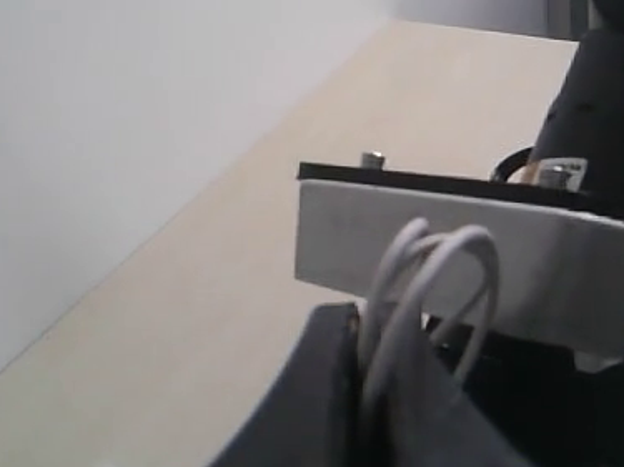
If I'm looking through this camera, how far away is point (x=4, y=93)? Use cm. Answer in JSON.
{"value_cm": 69.2}

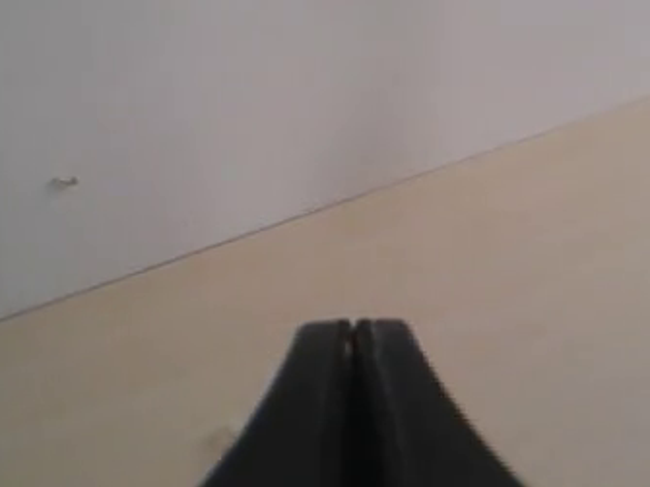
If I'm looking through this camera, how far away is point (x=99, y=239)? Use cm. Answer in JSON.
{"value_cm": 78.3}

